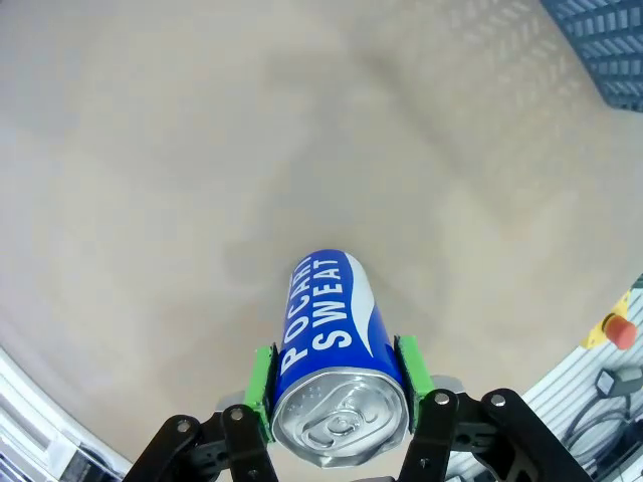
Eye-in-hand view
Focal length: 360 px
Figure out whether the spot at 348,96 or the spot at 134,376 is nearer the camera. The spot at 348,96.
Figure out whether the spot at 568,13 or the spot at 570,334 is nearer the camera. The spot at 568,13.
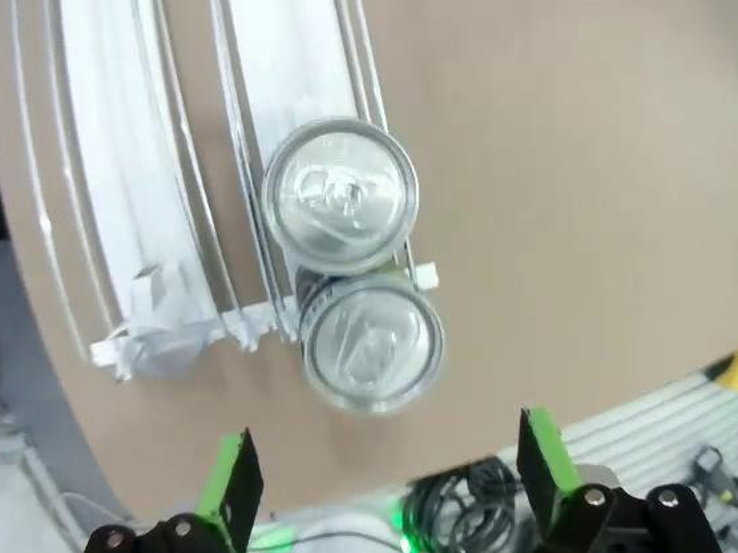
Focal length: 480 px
Figure out whether the spot at 682,188 or the spot at 342,100 is nearer the camera. The spot at 342,100.
Figure out whether the spot at 638,52 or the spot at 633,374 is nearer the camera. The spot at 638,52.
